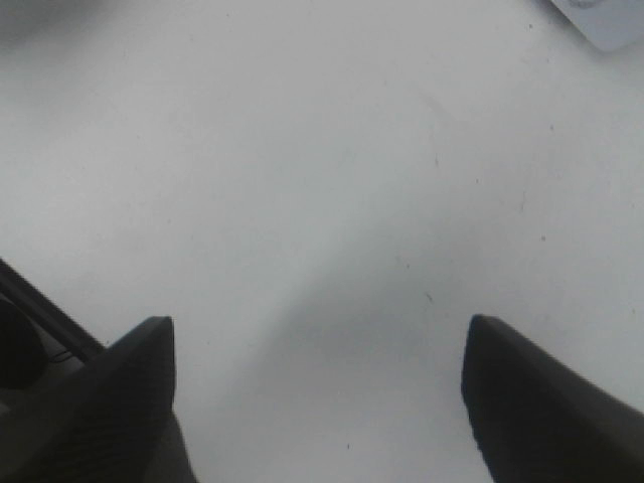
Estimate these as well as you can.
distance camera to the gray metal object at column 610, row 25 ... 271 mm
